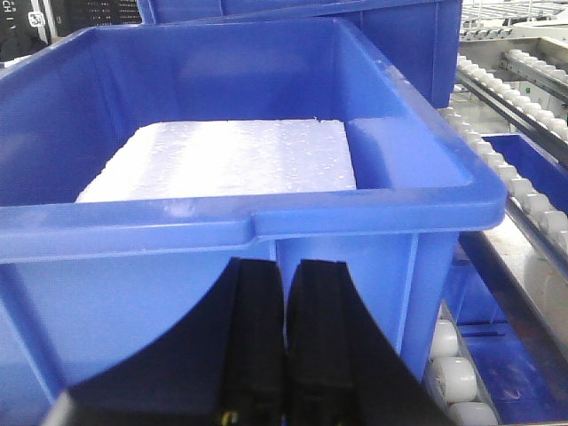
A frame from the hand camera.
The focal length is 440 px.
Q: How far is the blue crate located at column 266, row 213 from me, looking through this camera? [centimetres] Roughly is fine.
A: 19
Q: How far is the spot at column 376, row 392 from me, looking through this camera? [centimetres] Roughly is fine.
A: 7
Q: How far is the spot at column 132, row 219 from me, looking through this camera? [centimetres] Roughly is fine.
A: 19
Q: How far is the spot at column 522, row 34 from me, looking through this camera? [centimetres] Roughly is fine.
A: 107
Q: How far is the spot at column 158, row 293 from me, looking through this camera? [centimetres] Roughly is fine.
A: 23
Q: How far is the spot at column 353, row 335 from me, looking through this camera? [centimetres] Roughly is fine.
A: 8
